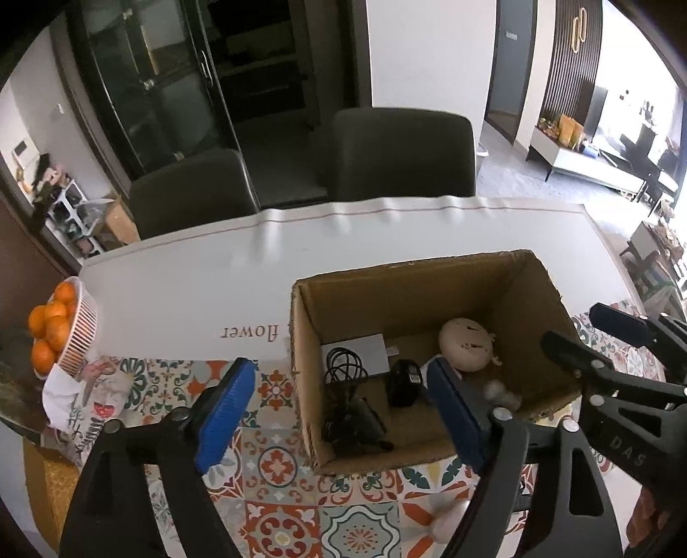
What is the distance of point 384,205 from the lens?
1.583 ft

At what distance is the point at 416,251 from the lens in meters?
0.422

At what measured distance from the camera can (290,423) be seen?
0.294 meters

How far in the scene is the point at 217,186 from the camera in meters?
0.503

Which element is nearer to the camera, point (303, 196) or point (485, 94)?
point (485, 94)

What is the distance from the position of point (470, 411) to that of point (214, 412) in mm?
87

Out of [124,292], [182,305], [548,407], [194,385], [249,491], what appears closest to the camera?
[548,407]

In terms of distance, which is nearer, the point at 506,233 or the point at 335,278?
the point at 335,278

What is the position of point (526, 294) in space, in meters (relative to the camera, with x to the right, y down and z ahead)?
(0.200, 0.002, 0.234)

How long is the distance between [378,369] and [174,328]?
1.107 feet

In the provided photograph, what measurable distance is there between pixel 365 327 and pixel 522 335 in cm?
18.6

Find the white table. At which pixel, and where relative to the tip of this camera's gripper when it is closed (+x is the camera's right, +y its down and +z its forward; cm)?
(180, 292), offset (-29.1, -3.4, 28.9)

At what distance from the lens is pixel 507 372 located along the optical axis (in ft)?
0.914

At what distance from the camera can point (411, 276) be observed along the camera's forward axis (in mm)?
223

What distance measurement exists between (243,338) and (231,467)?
0.611 ft

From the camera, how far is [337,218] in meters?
0.476

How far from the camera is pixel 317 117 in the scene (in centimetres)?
127.1

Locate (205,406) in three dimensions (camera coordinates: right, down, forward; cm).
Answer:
(-4.8, 4.0, 7.8)
